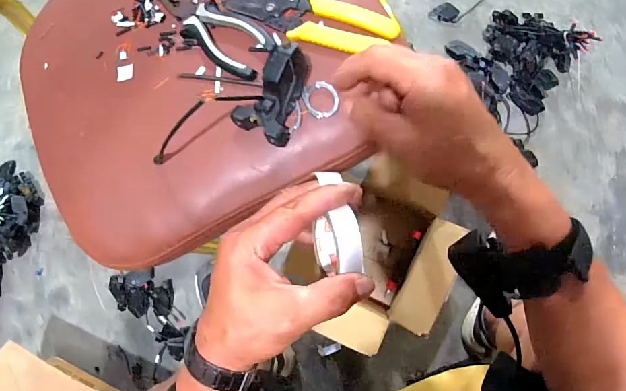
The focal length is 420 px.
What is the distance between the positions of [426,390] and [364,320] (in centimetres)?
16.7

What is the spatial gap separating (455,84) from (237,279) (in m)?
0.18

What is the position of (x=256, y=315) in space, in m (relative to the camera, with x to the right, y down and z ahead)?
(-0.034, 0.072, 0.242)

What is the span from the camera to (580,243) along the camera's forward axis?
0.780 ft

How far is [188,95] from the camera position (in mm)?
359

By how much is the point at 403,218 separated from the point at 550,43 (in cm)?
50.8

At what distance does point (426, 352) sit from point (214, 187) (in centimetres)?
60.3

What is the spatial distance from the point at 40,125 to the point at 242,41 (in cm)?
24.2

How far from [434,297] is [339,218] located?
43.1 cm

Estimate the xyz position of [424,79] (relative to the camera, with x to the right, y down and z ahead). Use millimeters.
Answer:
(68, -73, 241)

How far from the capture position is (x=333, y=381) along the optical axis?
770mm

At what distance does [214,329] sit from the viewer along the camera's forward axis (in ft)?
0.83

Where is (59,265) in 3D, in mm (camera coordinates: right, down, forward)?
(-604, 145, 843)

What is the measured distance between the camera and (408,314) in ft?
2.14

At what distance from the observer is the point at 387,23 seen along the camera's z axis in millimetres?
337

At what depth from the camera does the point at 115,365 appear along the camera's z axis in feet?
2.67

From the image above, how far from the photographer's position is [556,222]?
241 mm

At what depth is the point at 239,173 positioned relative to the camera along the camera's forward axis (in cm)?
35.3
